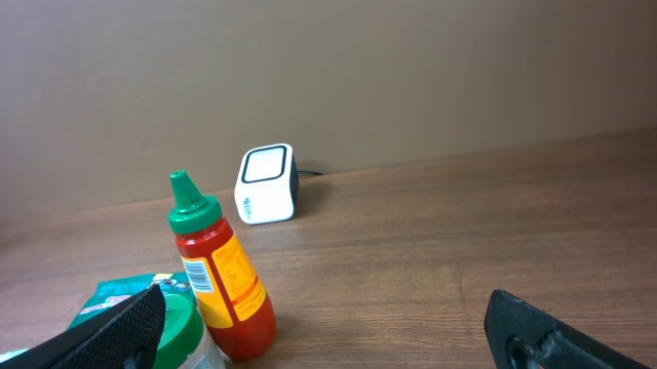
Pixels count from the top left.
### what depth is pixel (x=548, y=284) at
12.1 in

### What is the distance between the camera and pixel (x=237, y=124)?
24.4 in

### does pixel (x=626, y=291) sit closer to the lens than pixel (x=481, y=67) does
yes

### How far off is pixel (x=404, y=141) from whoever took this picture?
23.6 in

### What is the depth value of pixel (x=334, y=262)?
15.8 in

